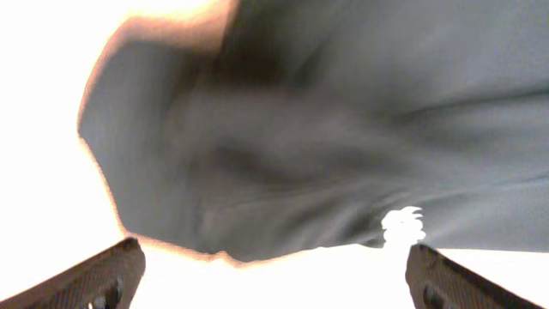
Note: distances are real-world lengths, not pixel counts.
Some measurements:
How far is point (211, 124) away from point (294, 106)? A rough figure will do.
6cm
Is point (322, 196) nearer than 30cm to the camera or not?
yep
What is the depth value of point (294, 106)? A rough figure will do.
18cm
